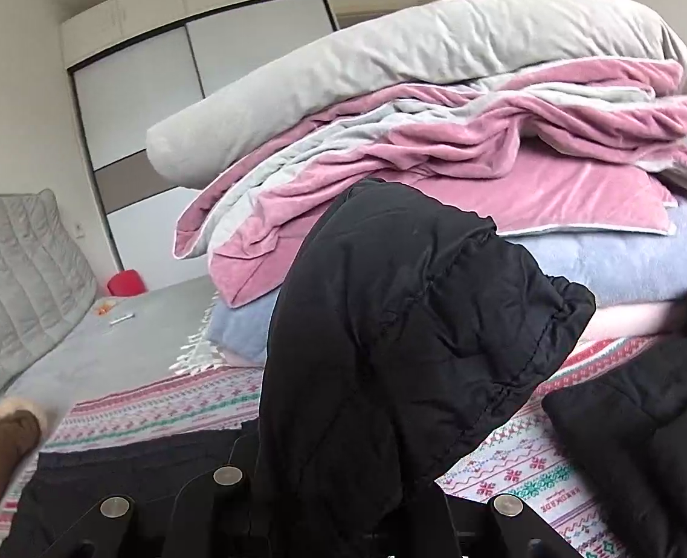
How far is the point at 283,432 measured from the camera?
7.4 cm

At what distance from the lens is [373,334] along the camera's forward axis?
2.82 inches

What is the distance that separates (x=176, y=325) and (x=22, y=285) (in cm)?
67.5

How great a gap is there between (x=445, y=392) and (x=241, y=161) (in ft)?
1.823

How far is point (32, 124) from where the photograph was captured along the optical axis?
1327 millimetres

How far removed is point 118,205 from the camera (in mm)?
2082

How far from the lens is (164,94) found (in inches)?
79.49

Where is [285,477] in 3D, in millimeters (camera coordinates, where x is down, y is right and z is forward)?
(43, -12, 71)

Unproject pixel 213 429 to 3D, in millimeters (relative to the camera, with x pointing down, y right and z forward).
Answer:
(206, -177, 459)

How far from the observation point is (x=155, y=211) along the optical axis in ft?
7.021

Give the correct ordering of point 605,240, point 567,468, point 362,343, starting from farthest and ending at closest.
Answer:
point 605,240 → point 567,468 → point 362,343

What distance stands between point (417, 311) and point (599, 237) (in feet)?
1.533

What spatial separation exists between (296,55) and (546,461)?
58.3 centimetres

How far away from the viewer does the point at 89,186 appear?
1.932 m

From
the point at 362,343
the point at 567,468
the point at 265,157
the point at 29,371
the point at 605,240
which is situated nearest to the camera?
the point at 362,343

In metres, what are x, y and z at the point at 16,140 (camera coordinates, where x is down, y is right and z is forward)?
(-0.719, -1.537, 1.168)

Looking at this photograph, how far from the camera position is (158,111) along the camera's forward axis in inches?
80.12

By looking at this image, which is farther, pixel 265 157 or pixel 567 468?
pixel 265 157

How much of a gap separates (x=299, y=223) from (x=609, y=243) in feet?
1.380

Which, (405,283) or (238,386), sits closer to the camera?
(405,283)

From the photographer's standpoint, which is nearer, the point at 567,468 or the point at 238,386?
the point at 567,468

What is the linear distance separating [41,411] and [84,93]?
2368 mm

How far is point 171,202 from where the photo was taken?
2.148 metres
